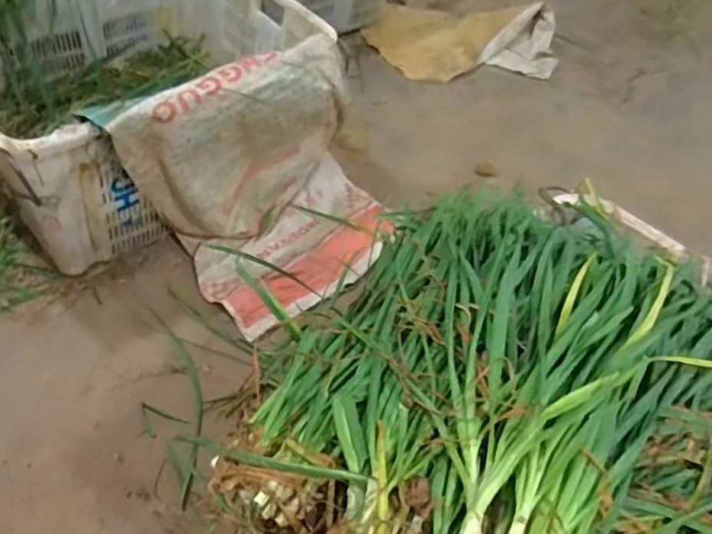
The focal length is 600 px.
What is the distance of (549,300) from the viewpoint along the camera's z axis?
605 mm

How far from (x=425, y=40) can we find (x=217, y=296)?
48.75 inches

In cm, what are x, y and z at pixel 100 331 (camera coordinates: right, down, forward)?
(-48.8, 12.3, 109.0)

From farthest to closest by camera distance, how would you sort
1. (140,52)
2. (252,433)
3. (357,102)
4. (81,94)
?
(357,102), (140,52), (81,94), (252,433)

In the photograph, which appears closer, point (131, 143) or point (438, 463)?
point (438, 463)

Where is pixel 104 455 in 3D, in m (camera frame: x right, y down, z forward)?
(-0.408, 0.306, 0.917)

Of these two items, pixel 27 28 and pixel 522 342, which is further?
pixel 27 28

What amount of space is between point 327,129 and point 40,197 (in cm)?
59.3

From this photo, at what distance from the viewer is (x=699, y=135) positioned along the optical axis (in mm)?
1736

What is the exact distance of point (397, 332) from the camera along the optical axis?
22.35 inches

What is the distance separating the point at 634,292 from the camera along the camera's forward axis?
2.111ft

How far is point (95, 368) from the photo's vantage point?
1.04 m

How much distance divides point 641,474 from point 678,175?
130.2 centimetres

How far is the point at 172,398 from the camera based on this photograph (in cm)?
100.5

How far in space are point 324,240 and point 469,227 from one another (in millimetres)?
615

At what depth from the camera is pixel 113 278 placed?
1.18m

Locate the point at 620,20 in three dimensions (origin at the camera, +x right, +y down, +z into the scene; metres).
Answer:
(0.947, -0.892, 2.326)

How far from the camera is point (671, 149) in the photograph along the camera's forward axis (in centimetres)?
166.7

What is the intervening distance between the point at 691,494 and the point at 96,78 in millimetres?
1363

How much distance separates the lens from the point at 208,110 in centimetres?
101.9

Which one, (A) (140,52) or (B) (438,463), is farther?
(A) (140,52)

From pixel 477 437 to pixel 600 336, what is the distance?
172mm

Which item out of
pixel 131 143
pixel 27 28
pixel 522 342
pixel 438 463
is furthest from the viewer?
pixel 27 28
